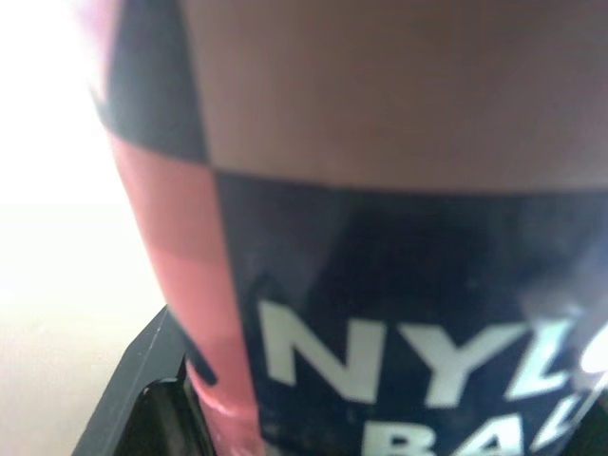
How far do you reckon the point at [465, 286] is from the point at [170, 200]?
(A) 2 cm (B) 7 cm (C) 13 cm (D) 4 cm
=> D
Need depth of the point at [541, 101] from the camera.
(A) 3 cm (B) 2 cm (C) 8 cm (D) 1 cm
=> A
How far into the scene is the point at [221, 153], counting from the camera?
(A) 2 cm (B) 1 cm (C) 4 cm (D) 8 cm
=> C
